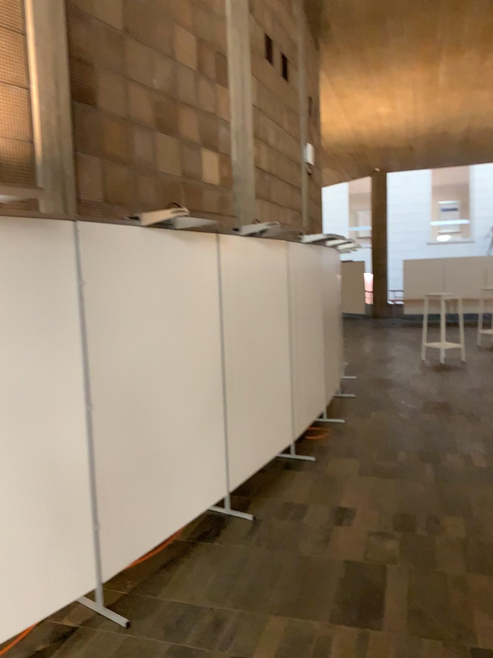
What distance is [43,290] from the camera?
244 centimetres

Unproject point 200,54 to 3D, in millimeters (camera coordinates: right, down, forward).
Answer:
(-326, -1932, 3939)

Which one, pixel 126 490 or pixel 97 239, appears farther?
pixel 126 490

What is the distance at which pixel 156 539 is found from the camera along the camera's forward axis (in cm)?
313

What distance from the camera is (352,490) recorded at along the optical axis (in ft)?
13.3

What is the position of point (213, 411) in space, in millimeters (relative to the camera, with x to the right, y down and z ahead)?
(-217, 601, 3666)

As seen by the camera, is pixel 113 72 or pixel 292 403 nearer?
pixel 113 72

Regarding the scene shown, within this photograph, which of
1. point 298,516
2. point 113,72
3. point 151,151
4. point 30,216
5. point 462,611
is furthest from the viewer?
point 298,516

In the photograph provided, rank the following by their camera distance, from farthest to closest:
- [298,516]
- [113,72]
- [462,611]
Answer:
1. [298,516]
2. [113,72]
3. [462,611]

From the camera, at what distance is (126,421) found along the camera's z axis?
9.49 feet

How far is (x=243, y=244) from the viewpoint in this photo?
403 cm

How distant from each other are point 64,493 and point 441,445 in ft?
11.3

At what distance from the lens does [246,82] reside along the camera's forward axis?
15.0 feet

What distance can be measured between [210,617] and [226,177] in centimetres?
302

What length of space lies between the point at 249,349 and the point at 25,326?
2.03 meters

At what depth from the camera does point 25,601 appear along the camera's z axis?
2408mm

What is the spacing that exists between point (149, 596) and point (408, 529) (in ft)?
5.37

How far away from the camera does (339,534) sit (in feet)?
11.2

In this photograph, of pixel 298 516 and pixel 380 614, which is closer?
pixel 380 614

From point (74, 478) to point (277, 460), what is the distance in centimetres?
242

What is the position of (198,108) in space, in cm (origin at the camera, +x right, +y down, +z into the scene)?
(-34, -153, 391)

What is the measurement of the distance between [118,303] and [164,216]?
1.93 ft

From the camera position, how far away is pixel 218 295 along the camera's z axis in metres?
3.70
